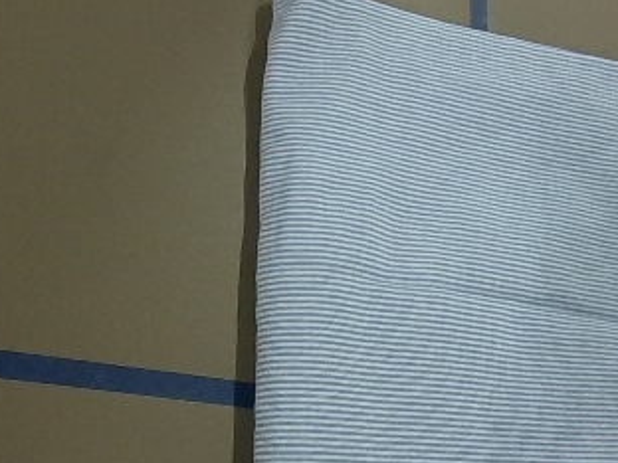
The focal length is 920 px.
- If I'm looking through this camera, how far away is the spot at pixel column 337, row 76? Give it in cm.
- Estimated at 41.3 centimetres.
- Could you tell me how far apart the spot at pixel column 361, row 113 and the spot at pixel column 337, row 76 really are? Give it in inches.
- Close to 0.8 inches.
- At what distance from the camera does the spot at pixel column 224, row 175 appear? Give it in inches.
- Depth: 15.0 inches.
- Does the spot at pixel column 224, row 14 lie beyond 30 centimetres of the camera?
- Yes.
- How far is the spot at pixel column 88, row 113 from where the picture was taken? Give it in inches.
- 14.4 inches or so.
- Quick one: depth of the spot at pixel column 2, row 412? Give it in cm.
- Roughly 32.1 centimetres.
